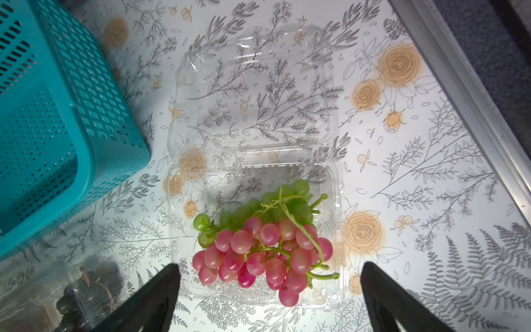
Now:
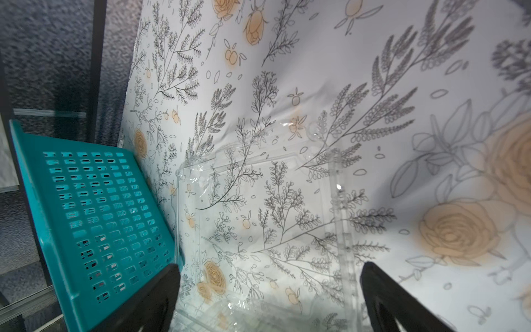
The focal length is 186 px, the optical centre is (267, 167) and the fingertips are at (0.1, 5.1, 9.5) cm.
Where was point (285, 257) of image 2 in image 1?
[273, 127]
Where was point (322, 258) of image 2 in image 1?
[301, 121]
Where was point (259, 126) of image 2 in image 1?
[272, 34]
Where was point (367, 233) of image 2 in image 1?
[329, 101]
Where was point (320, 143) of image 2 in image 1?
[312, 49]
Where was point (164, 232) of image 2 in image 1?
[131, 126]
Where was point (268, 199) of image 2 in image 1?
[269, 85]
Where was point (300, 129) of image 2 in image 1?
[301, 40]
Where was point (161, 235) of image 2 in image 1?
[128, 127]
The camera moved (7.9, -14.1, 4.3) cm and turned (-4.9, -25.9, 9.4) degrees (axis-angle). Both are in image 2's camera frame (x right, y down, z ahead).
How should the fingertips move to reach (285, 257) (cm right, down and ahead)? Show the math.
Match in image 1: (273, 127)
Lens distortion: small
With the camera's turn undone = (273, 127) rotated by (4.9, 25.9, -9.4) degrees = (356, 96)
Shift in y = 96 - 257 = -161 px
Pixels from centre = 96 - 167 = -71 px
Depth = (focal length * move down - pixels from centre * move ahead) / shift = (186 * (-14.1) - (-71) * 4.3) / (-161) = (-2622.6 - (-305.3)) / (-161) = -2317.3 / (-161) = 14.4 cm
Right of the camera ≈ 1.4 cm
Down from the camera ≈ 6.5 cm
Offset = (right, down, depth) - fingertips = (1.4, 6.5, 14.4) - (0.1, 5.1, 9.5) = (1.3, 1.4, 4.9) cm
Between the fingers? no
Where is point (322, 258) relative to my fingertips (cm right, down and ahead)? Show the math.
Match in image 1: (301, 121)
Lens distortion: small
With the camera's turn undone = (301, 121) rotated by (4.9, 25.9, -9.4) degrees = (393, 77)
Shift in y = 77 - 258 = -181 px
Pixels from centre = 77 - 167 = -90 px
Depth = (focal length * move down - pixels from centre * move ahead) / shift = (186 * (-14.1) - (-90) * 4.3) / (-181) = (-2622.6 - (-387)) / (-181) = -2235.6 / (-181) = 12.4 cm
Right of the camera ≈ 3.6 cm
Down from the camera ≈ 5.6 cm
Offset = (right, down, depth) - fingertips = (3.6, 5.6, 12.4) - (0.1, 5.1, 9.5) = (3.5, 0.5, 2.9) cm
Between the fingers? no
